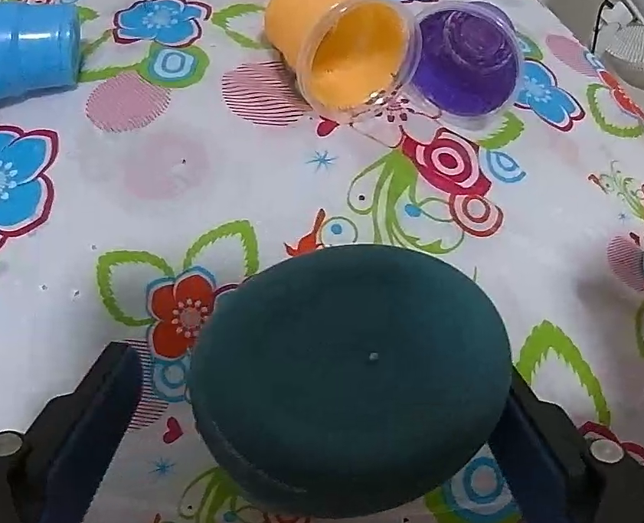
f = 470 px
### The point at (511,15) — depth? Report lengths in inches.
It's roughly 14.9 in from the lens.

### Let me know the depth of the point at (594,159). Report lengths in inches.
About 11.1 in.

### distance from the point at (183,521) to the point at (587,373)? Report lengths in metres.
approx 0.192 m

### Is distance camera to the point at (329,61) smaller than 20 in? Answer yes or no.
yes

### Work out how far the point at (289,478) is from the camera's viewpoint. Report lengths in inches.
The camera is 2.8 in from the point at (289,478).

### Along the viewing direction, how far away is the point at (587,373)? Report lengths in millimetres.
I'd say 201 mm.

